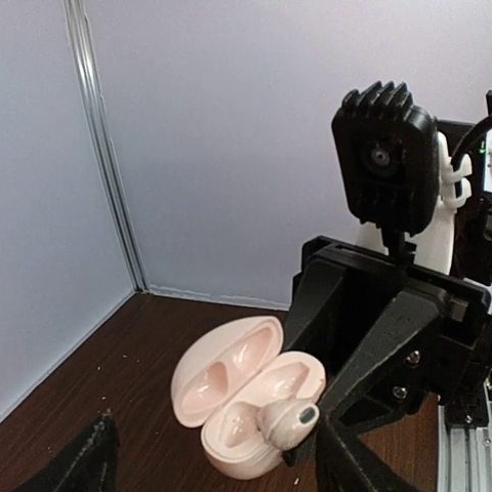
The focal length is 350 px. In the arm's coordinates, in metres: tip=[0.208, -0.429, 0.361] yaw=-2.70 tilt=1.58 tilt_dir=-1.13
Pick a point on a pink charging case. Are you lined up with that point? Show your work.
Pink charging case: at (232, 373)
Where the gripper would land if lowered vertically: (217, 437)
Gap right in the image ≈ 0.006 m
Gap up in the image ≈ 0.019 m
Image right, in the arm's axes = (cos(yaw), sin(yaw)) = (cos(-2.70), sin(-2.70)) = (-0.904, -0.427)
Image up, in the arm's axes = (-sin(yaw), cos(yaw)) = (0.427, -0.904)
Move = gap right × image right + gap up × image up = 0.006 × (-0.904, -0.427) + 0.019 × (0.427, -0.904) = (0.003, -0.020) m
Target = tip + move = (0.208, -0.429) + (0.003, -0.020) = (0.211, -0.449) m
Length of the move = √(0.003² + (-0.020)²) = 0.02022 m
Lined up (within 0.02 m)? 0.02022 ≥ 0.02, so no
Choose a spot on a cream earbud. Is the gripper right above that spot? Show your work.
Cream earbud: at (284, 420)
Where the gripper would land if lowered vertically: (217, 437)
Gap right in the image ≈ 0.020 m
Gap up in the image ≈ -0.003 m
Image right, in the arm's axes = (cos(yaw), sin(yaw)) = (cos(-2.70), sin(-2.70)) = (-0.904, -0.427)
Image up, in the arm's axes = (-sin(yaw), cos(yaw)) = (0.427, -0.904)
Move = gap right × image right + gap up × image up = 0.020 × (-0.904, -0.427) + (-0.003) × (0.427, -0.904) = (-0.019, -0.006) m
Target = tip + move = (0.208, -0.429) + (-0.019, -0.006) = (0.189, -0.435) m
Length of the move = √((-0.019)² + (-0.006)²) = 0.01992 m
Lined up (within 0.02 m)? 0.01992 < 0.02, so yes
